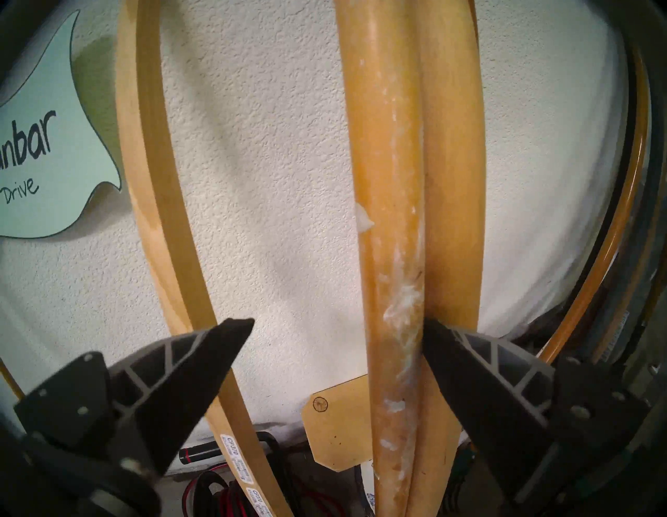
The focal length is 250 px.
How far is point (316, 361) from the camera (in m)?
0.403
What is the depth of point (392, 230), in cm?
8.1
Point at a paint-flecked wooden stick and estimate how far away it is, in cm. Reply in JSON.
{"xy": [376, 29], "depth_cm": 6.3}
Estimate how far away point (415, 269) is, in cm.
8.7
